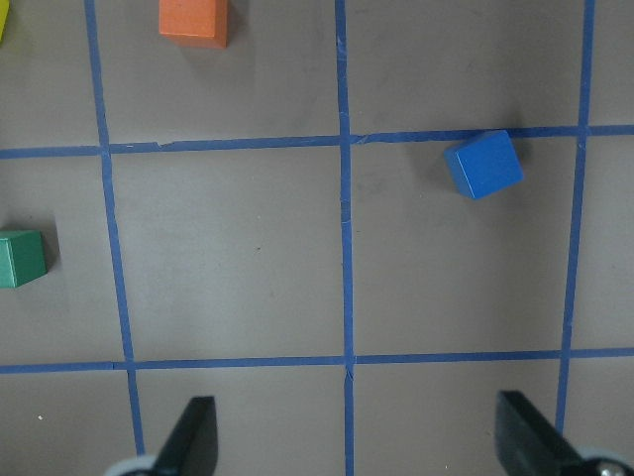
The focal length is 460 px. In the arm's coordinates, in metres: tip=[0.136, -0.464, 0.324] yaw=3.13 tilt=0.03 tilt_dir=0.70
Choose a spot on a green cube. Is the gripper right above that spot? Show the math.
Green cube: at (23, 265)
Where the gripper would land: (337, 252)
Error right in the image ~ -0.315 m
Error up in the image ~ -0.001 m
Image right, in the arm's axes = (cos(yaw), sin(yaw)) = (cos(3.13), sin(3.13)) = (-1.000, 0.012)
Image up, in the arm's axes = (-sin(yaw), cos(yaw)) = (-0.012, -1.000)
Move = error right * image right + error up * image up = -0.315 * (-1.000, 0.012) + (-0.001) * (-0.012, -1.000) = (0.315, -0.003) m
Target = tip + move = (0.136, -0.464) + (0.315, -0.003) = (0.451, -0.467) m
Length of the move = sqrt(0.315**2 + (-0.003)**2) = 0.315 m
Lined up (within 0.02 m)? 0.315 >= 0.02, so no
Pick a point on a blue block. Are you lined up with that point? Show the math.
Blue block: at (482, 164)
Where the gripper would land: (337, 252)
Error right in the image ~ 0.132 m
Error up in the image ~ 0.088 m
Image right, in the arm's axes = (cos(yaw), sin(yaw)) = (cos(3.13), sin(3.13)) = (-1.000, 0.012)
Image up, in the arm's axes = (-sin(yaw), cos(yaw)) = (-0.012, -1.000)
Move = error right * image right + error up * image up = 0.132 * (-1.000, 0.012) + 0.088 * (-0.012, -1.000) = (-0.133, -0.086) m
Target = tip + move = (0.136, -0.464) + (-0.133, -0.086) = (0.003, -0.550) m
Length of the move = sqrt((-0.133)**2 + (-0.086)**2) = 0.158 m
Lined up (within 0.02 m)? 0.158 >= 0.02, so no
